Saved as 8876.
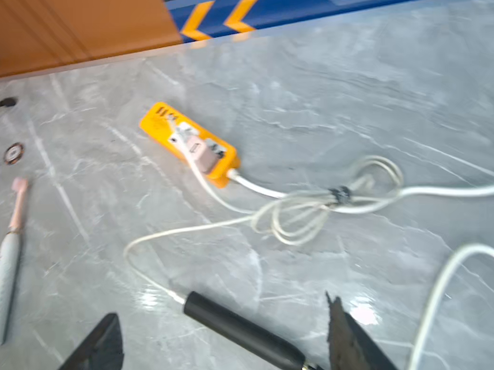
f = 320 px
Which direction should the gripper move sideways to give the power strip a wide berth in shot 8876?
right
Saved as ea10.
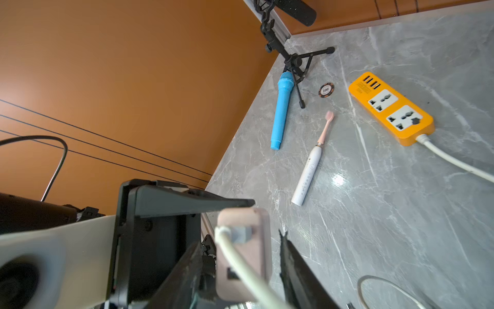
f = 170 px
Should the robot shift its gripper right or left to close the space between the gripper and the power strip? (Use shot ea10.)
right
